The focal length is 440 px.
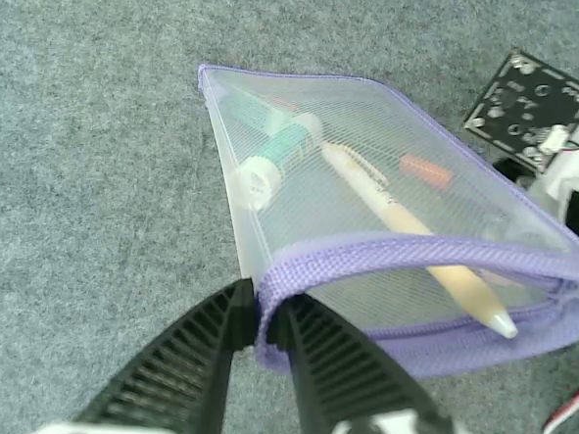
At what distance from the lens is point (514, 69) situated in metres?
0.184

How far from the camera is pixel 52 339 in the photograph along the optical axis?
0.270 m

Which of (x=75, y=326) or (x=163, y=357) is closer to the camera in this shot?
(x=163, y=357)

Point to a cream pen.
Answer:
(407, 229)

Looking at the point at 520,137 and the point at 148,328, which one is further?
the point at 148,328

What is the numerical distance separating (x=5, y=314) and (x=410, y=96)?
298 mm

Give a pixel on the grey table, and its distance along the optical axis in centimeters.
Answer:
(74, 130), 27.9 centimeters

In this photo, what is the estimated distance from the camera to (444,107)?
316mm

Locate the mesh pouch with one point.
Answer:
[367,179]

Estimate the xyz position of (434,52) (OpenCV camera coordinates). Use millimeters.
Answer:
(103, -117, 318)

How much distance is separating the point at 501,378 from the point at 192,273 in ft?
0.736

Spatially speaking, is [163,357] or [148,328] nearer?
[163,357]

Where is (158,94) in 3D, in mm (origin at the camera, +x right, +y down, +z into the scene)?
(-85, -80, 288)

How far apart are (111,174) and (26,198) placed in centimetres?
5.2

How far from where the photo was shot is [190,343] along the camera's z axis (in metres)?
0.100

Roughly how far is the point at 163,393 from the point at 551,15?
38.0 cm

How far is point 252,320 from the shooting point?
0.121 m

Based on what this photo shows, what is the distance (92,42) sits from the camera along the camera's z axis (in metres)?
0.284

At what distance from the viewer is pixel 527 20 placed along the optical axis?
330mm

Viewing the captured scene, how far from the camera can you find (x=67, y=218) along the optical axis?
275 mm
